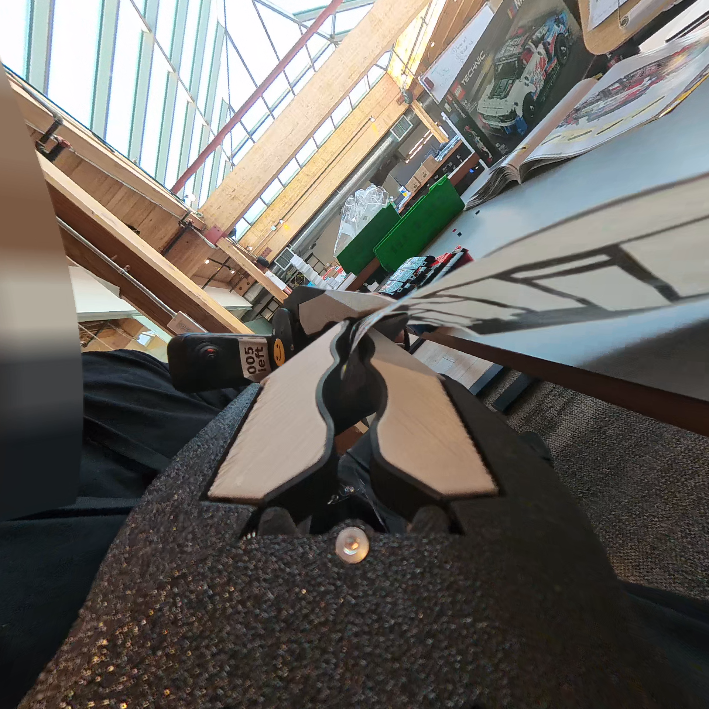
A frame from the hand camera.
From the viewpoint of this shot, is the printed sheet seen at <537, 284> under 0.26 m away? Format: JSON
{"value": true}
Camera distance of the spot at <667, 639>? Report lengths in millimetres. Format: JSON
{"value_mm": 162}
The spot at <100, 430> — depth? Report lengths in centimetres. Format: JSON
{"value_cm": 29.1}
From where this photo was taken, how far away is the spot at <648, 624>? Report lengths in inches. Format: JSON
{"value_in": 6.8}
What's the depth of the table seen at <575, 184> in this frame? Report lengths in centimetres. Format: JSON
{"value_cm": 36.9}
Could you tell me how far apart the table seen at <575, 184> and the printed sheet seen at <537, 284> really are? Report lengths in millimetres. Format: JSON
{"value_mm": 385}
